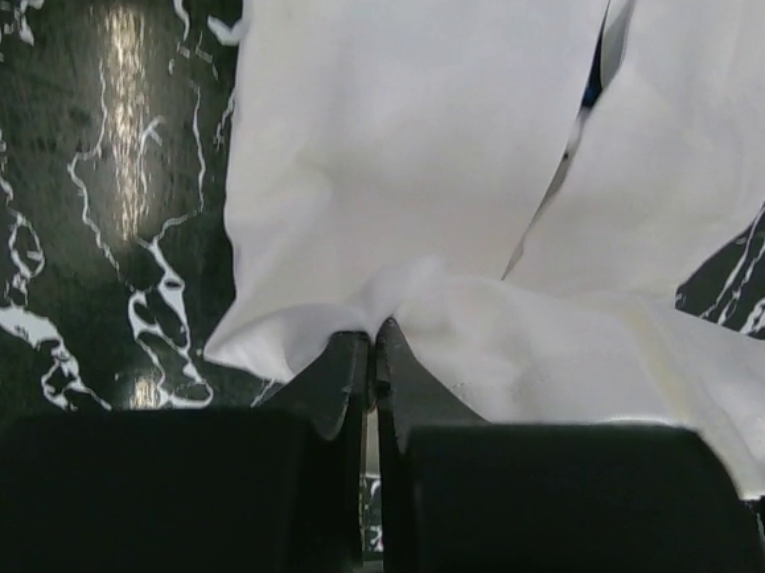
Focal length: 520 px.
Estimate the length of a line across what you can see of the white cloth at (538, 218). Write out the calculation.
Real size ≈ 23.3 cm
Endpoints: (226, 218), (751, 218)
Size in pixels = 751 - 226 = 525 px
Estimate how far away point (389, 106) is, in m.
0.190
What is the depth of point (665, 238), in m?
0.235
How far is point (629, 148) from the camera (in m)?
0.210
